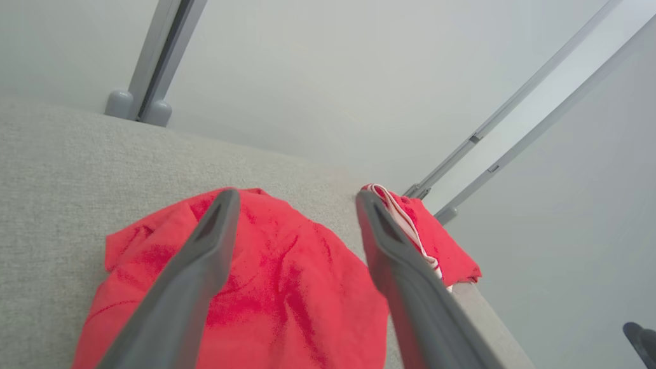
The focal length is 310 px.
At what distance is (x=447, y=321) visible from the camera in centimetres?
6.3

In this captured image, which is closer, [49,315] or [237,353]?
[237,353]

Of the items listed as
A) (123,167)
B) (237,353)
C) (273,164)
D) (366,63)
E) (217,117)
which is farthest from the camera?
(366,63)

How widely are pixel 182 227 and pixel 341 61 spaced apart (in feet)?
2.057

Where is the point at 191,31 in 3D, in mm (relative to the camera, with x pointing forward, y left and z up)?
(507, 233, 261)

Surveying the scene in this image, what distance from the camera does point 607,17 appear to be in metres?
1.002

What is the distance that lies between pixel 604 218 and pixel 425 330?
4.553 ft

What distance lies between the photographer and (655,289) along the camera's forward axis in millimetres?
951

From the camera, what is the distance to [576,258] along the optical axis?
3.746ft

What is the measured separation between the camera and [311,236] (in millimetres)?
206

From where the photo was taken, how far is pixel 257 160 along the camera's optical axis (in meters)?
0.386

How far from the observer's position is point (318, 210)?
0.379 m

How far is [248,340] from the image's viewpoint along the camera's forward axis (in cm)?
13.2

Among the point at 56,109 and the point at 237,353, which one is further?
the point at 56,109

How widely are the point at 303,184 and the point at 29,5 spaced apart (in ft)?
1.465

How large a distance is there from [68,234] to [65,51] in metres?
0.421

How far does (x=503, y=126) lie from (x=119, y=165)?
1.380 meters

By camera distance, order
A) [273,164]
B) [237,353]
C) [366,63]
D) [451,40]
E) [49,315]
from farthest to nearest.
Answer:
[451,40], [366,63], [273,164], [49,315], [237,353]

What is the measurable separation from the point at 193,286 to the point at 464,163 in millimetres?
1504

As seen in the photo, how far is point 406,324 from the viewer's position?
6.9cm

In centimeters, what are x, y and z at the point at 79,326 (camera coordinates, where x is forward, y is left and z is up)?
(15.1, 12.9, -7.4)

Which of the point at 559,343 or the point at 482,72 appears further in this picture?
the point at 559,343

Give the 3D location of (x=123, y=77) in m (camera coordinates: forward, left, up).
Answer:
(0.502, 0.349, 0.184)
